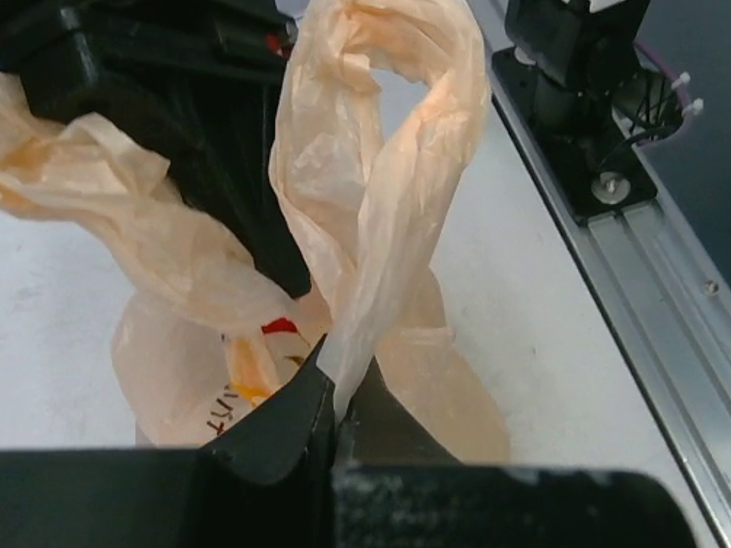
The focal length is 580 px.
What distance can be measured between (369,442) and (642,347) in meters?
0.38

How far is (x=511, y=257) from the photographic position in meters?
0.45

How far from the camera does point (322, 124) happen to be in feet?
0.44

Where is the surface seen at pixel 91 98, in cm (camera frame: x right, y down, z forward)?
(-6.3, -4.0, 13.0)

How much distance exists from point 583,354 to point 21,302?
0.47 metres

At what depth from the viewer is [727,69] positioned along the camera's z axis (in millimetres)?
506

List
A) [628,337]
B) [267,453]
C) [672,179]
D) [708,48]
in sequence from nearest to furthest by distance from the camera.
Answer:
[267,453] → [628,337] → [672,179] → [708,48]

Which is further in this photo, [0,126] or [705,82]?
[705,82]

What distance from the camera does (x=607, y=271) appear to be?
43.5 centimetres

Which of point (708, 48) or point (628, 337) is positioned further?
point (708, 48)

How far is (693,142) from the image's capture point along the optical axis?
47.6cm

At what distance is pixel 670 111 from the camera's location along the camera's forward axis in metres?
0.49

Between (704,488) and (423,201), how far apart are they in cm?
35.2

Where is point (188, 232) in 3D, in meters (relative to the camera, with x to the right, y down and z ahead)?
(-0.046, -0.011, 0.149)

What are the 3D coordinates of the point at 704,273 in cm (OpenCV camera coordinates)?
(25.2, 0.0, 42.2)

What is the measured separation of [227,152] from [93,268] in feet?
1.26

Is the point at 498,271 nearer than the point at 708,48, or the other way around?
the point at 498,271

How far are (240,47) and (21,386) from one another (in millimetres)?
408

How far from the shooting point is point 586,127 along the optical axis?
470 mm

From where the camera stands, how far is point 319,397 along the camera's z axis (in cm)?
10.1

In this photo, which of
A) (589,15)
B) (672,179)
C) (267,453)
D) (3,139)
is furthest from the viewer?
(672,179)

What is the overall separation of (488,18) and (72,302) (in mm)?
479

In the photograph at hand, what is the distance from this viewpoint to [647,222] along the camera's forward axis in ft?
1.47
